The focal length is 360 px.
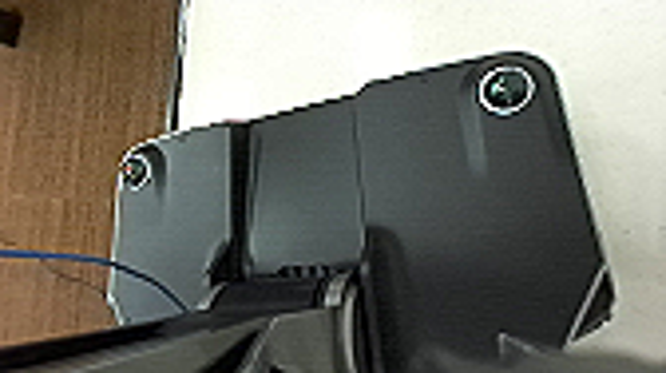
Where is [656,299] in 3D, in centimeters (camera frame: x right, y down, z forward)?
(50.6, 17.7, 55.8)

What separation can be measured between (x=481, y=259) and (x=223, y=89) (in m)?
0.724

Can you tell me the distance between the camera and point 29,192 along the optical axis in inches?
40.50

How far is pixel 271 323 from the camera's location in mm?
261

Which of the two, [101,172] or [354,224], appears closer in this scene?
[354,224]

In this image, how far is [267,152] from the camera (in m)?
0.540

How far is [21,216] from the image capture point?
3.352ft

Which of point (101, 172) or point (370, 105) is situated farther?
point (101, 172)

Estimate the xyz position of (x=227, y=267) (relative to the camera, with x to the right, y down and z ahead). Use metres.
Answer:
(-0.142, 0.112, 0.490)

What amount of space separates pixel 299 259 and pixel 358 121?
0.198 m

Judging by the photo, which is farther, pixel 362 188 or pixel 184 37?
pixel 184 37

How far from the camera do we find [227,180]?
1.695 ft

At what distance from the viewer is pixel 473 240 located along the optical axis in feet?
1.259

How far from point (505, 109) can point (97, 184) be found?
0.999 meters

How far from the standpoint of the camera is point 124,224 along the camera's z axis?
0.563 m

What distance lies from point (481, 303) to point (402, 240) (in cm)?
10.2

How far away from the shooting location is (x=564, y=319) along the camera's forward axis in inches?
13.47

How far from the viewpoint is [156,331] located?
241 millimetres

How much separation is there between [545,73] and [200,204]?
467mm

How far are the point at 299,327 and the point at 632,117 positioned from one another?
0.643 m

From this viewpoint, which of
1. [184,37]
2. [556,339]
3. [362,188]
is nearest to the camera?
[556,339]

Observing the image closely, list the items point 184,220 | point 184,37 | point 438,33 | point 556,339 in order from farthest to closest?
1. point 184,37
2. point 438,33
3. point 184,220
4. point 556,339

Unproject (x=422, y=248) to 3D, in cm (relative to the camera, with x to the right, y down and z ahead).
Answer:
(9.9, 6.8, 39.5)
